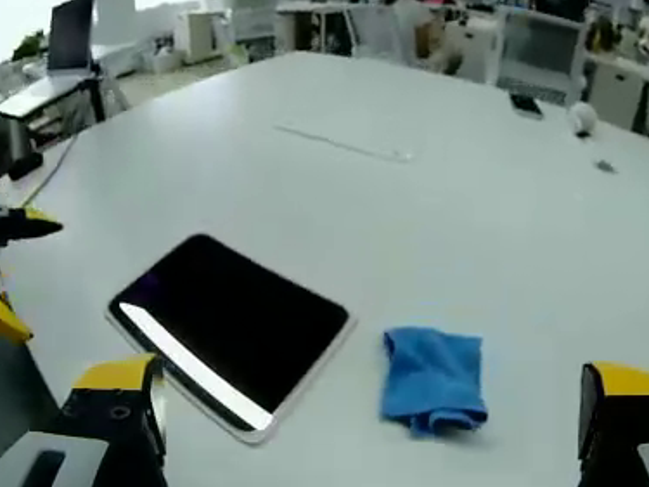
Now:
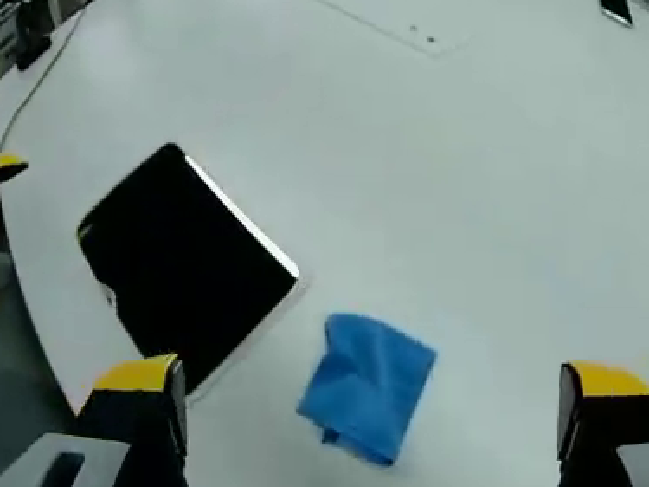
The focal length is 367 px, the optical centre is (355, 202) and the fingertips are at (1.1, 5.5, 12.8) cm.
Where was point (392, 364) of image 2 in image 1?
[453, 353]
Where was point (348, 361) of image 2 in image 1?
[414, 361]
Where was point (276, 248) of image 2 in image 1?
[322, 295]
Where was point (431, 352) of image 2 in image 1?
[477, 339]
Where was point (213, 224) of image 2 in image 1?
[260, 285]
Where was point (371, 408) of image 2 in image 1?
[449, 386]
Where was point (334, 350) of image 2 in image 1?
[401, 355]
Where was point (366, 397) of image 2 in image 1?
[442, 380]
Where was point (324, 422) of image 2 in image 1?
[411, 410]
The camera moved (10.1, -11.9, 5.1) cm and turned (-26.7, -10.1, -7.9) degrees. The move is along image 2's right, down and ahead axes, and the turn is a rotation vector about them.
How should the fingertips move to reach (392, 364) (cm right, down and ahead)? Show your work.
Same point in image 1: (453, 353)
Lens distortion: noticeable, but triangulation still works here
Corrected for the turn = (453, 353) rotated by (26.7, 10.1, 7.9) degrees = (506, 194)
Parallax in y = 194 − 364 = -170 px
Pixels from centre = 194 − 202 = -8 px
Depth = (focal length × move down − pixels from centre × move ahead) / parallax = (367 × (-11.9) − (-8) × 5.1) / (-170) = (-4367.3 − (-40.8)) / (-170) = -4326.5 / (-170) = 25.4 cm
Right of the camera ≈ 2.8 cm
Down from the camera ≈ 12.2 cm
From the fingertips = (right, down, depth) − fingertips = (2.8, 12.2, 25.4) − (1.1, 5.5, 12.8) = (1.7, 6.7, 12.6) cm
Is that point where the fingertips would close? no
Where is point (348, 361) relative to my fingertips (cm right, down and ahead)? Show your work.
Same point in image 1: (414, 361)
Lens distortion: noticeable, but triangulation still works here
Corrected for the turn = (414, 361) rotated by (26.7, 10.1, 7.9) degrees = (465, 194)
Parallax in y = 194 − 361 = -167 px
Pixels from centre = 194 − 202 = -8 px
Depth = (focal length × move down − pixels from centre × move ahead) / parallax = (367 × (-11.9) − (-8) × 5.1) / (-167) = (-4367.3 − (-40.8)) / (-167) = -4326.5 / (-167) = 25.9 cm
Right of the camera ≈ -0.5 cm
Down from the camera ≈ 12.0 cm
From the fingertips = (right, down, depth) − fingertips = (-0.5, 12.0, 25.9) − (1.1, 5.5, 12.8) = (-1.6, 6.5, 13.1) cm
Is that point where the fingertips would close? no
